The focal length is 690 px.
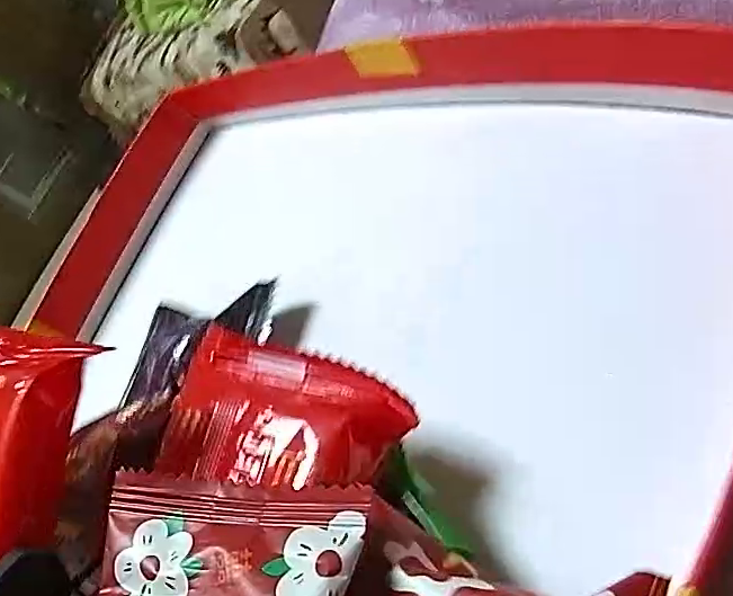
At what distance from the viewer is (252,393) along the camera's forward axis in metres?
0.138

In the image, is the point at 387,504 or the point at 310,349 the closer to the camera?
the point at 387,504

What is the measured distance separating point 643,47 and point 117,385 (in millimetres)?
210

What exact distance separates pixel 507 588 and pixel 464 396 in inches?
2.44

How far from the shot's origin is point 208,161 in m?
0.292

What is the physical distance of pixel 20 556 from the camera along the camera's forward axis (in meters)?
0.108

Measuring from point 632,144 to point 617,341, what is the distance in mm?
56

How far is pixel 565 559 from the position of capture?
0.124 meters

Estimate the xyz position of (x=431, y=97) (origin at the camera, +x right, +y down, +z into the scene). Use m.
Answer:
(0.023, -0.064, 0.217)

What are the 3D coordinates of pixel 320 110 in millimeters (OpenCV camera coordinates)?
(-14, -70, 255)

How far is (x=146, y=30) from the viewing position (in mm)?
1918

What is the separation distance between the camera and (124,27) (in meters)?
2.317

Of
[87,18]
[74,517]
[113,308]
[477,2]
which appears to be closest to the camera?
[74,517]

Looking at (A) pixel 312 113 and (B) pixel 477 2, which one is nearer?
(B) pixel 477 2

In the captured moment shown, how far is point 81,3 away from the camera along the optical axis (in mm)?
2749

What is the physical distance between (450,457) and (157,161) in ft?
0.668

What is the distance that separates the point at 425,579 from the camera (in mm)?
103

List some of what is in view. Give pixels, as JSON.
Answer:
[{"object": "dark wrapper", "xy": [175, 352]}]
